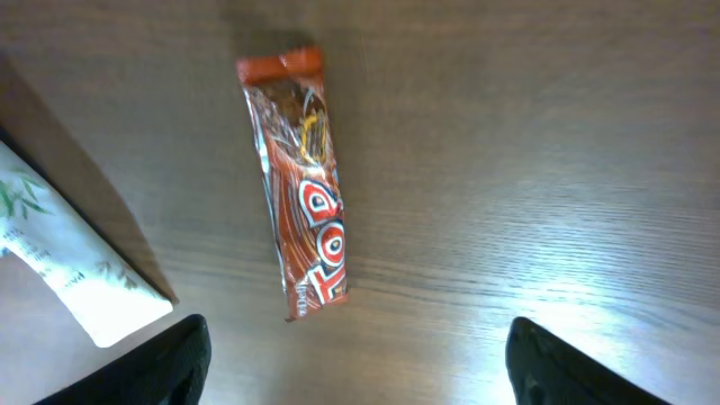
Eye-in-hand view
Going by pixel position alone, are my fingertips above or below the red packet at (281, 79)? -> In the 2D image, the fingertips are below the red packet at (281, 79).
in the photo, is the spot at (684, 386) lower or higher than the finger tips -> In the photo, the spot at (684, 386) appears lower than the finger tips.
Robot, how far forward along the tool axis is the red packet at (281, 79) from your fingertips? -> 5.2 inches from the fingertips.
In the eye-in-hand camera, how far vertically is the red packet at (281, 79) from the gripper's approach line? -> 1.9 inches up.
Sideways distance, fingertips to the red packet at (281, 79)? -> 1.6 inches to the left, more or less.
